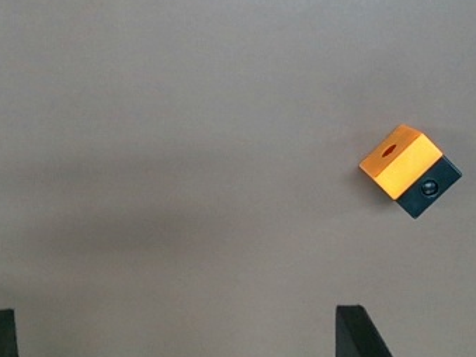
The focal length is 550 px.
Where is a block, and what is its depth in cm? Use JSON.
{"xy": [407, 165], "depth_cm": 57.6}
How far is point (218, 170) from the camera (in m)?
0.662
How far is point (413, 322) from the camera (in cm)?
67.9
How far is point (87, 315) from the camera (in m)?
0.693
